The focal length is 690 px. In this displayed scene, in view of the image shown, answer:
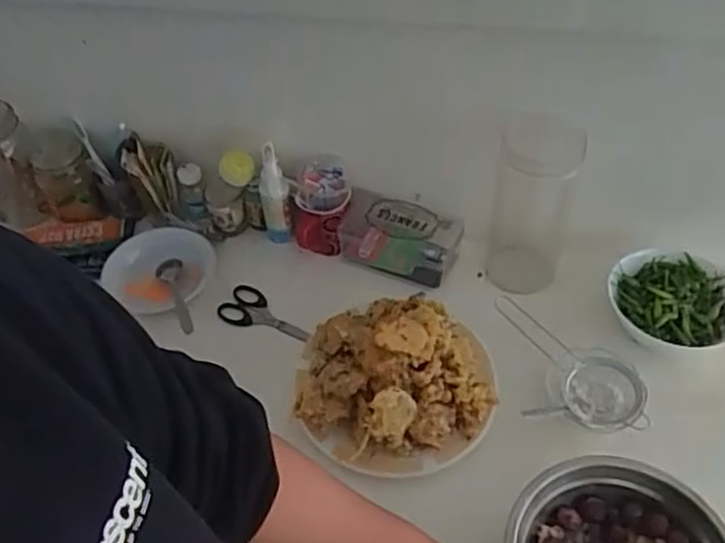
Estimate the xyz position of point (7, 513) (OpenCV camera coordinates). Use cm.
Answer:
(-12.9, 8.8, 24.5)

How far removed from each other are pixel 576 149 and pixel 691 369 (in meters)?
0.299

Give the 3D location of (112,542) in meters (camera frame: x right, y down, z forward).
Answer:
(-0.089, 0.097, 0.244)

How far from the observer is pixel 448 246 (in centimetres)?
88.8

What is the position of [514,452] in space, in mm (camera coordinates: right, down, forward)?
(161, 192, 731)

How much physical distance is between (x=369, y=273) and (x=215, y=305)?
0.669 feet

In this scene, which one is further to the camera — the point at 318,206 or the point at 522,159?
the point at 318,206

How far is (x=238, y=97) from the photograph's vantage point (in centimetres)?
80.5

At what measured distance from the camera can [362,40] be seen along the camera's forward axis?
712mm

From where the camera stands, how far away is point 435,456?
709 millimetres

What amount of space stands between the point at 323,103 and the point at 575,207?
30.8cm

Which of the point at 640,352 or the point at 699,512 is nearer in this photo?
the point at 699,512

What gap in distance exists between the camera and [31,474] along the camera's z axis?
24.8 centimetres

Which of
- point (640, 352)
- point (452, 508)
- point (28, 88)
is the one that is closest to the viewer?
point (452, 508)

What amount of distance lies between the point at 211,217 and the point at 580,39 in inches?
20.50

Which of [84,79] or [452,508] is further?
[84,79]

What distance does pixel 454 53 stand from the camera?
0.707 meters

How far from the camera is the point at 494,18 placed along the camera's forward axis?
0.688 m

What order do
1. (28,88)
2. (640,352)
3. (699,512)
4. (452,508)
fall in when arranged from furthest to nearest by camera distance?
(28,88), (640,352), (452,508), (699,512)

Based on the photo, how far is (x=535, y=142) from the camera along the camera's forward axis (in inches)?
29.06

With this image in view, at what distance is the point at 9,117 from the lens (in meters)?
0.909

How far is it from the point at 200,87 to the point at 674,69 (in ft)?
1.708

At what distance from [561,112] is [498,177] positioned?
94mm
